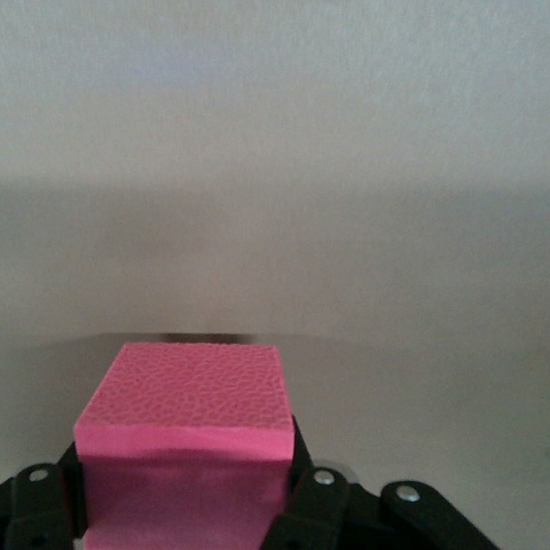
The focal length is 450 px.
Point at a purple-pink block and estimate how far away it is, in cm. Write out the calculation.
Position in the image: (185, 429)
Edges: (77, 446), (292, 446)
Apparent size = 292 − 77 = 215 px
Real size ≈ 5.7 cm
Distance from the camera = focal length × real size / apparent size = 450 × 5.7 / 215 = 11.9 cm
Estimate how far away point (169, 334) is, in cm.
18.7
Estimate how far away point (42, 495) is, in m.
0.10
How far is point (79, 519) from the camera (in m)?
0.12
